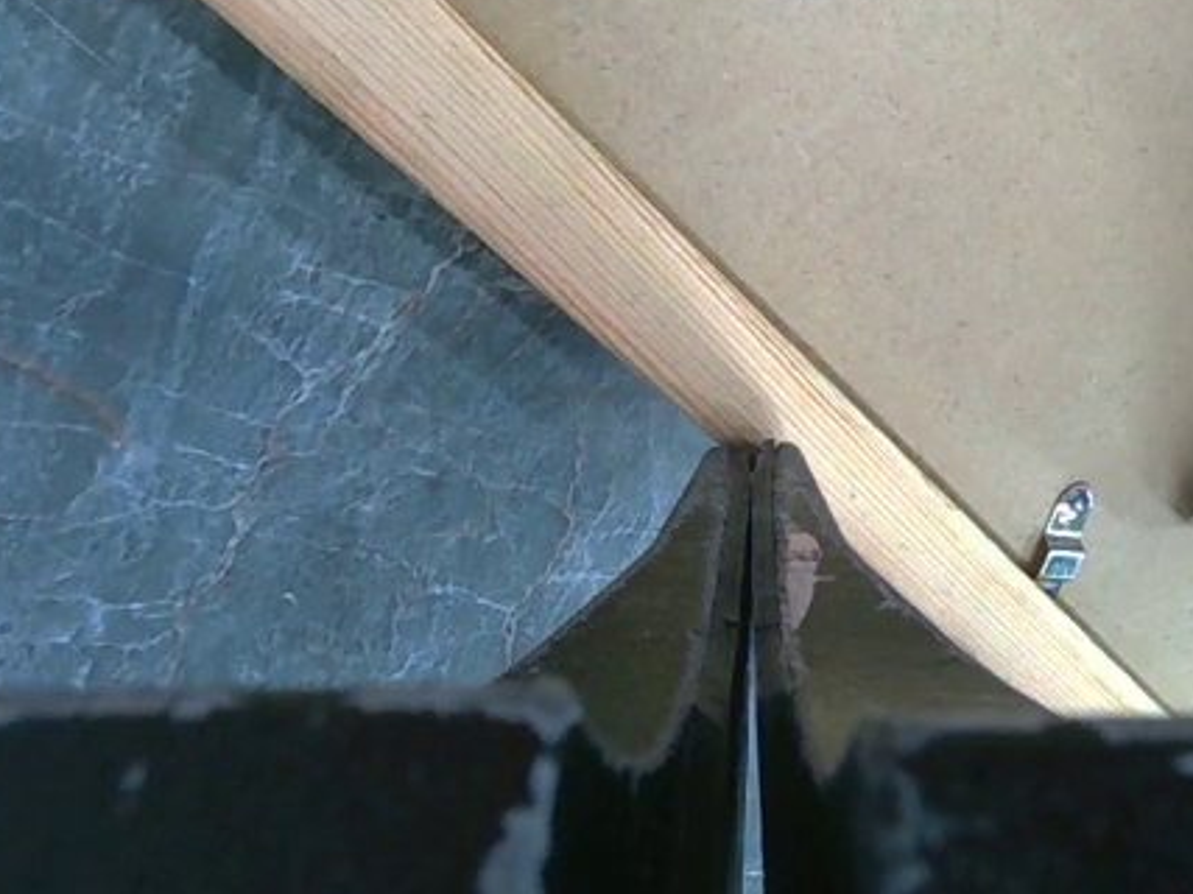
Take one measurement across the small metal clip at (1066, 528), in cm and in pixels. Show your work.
Physical span ≈ 1.8 cm
Edge pixels: (1050, 590), (1078, 485)
Apparent span = √((1078 − 1050)² + (590 − 485)²) = 109 px
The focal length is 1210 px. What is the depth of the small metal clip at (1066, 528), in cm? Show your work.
Distance = focal length × physical span / apparent span = 1210 × 1.8 / 109 = 20.0 cm
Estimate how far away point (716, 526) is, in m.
0.11
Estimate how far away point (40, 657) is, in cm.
14.0
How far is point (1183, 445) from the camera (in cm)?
19.6
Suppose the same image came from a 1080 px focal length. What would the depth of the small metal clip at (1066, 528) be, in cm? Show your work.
Distance = focal length × physical span / apparent span = 1080 × 1.8 / 109 = 17.8 cm
